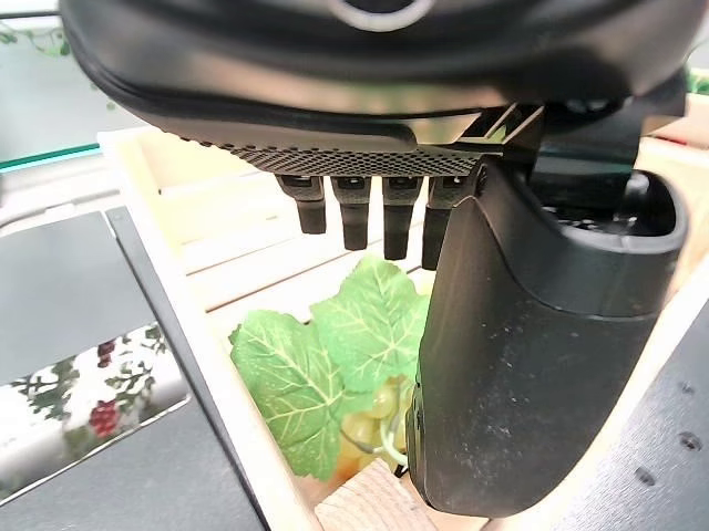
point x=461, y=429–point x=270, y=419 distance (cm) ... 10
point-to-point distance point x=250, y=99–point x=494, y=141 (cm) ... 5
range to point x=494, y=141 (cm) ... 7
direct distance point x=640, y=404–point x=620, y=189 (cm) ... 26
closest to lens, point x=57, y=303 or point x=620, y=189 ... point x=620, y=189
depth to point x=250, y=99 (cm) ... 6
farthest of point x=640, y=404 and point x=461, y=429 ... point x=640, y=404
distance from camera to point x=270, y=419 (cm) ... 15
